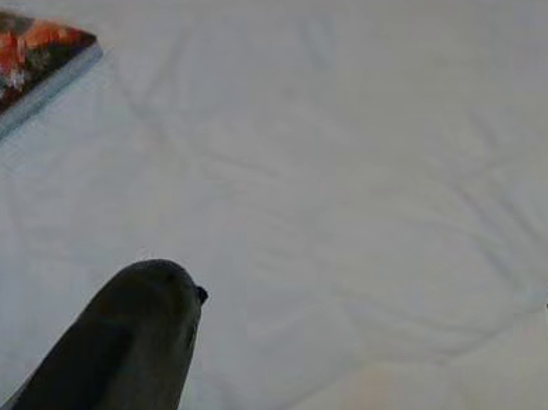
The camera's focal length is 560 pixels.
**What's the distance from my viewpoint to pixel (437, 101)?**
approximately 406 millimeters

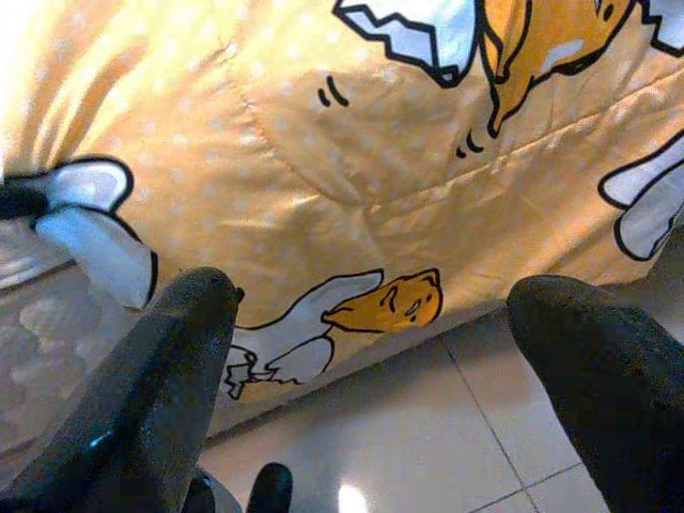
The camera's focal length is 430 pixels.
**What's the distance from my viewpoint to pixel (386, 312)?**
approximately 506 millimeters

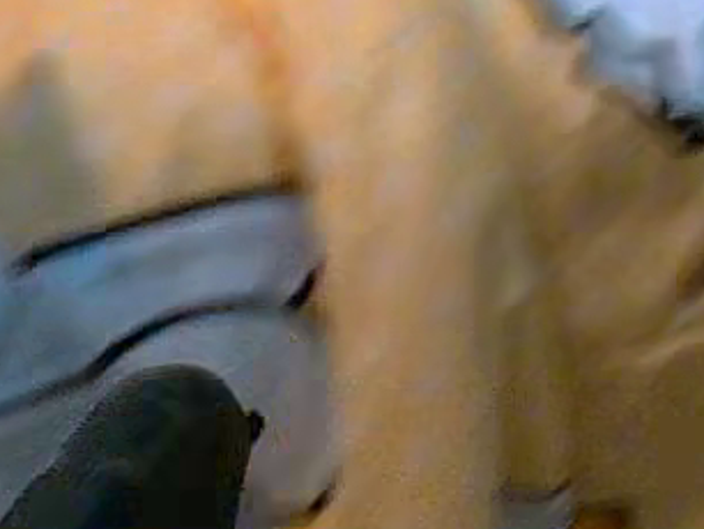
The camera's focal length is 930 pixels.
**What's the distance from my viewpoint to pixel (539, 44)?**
approximately 344 millimeters

